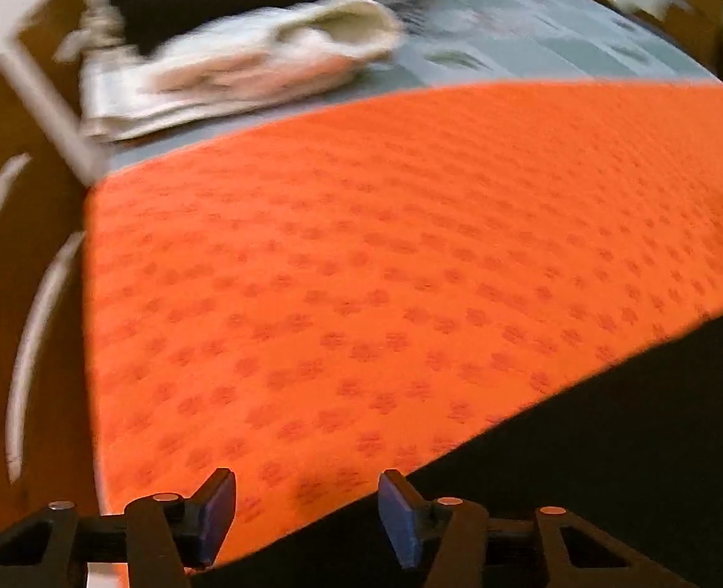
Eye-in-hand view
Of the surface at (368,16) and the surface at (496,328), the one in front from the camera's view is the surface at (496,328).
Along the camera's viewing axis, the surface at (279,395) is 217 millimeters out.
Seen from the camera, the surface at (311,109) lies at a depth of 377 millimeters.
